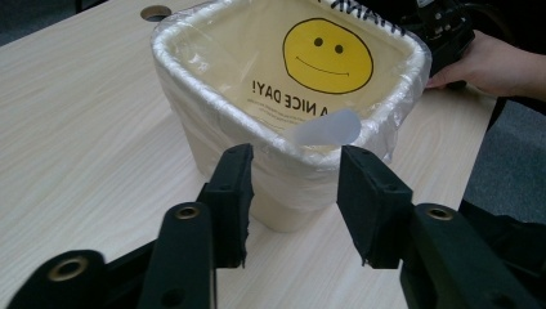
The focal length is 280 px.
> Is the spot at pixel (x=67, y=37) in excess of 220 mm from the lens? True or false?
True.
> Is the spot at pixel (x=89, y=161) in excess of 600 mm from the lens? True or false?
False.
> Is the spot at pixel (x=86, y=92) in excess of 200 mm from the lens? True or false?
True.
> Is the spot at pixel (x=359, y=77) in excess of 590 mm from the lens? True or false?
False.
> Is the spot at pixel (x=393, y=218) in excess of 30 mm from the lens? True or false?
True.
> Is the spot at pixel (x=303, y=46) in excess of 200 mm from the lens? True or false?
True.
